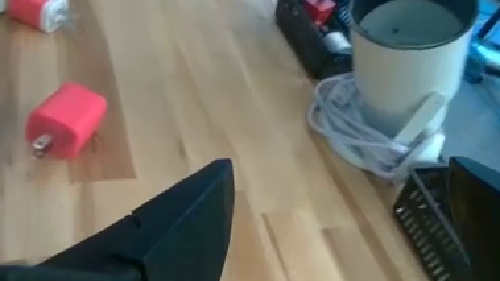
How far must the jaws travel forward to reach the level of the red block located at (65, 120)?
Answer:
15.4 centimeters
remaining TCP advance to the metal prong located at (41, 145)?
Answer:
14.8 centimeters
Does the metal prong located at (41, 145) sit on the left-hand side of the gripper in this picture? (Y/N)
Answer:
Y
so is the red block located at (65, 120) left of the tool tip or what
(Y/N)
Answer:
Y
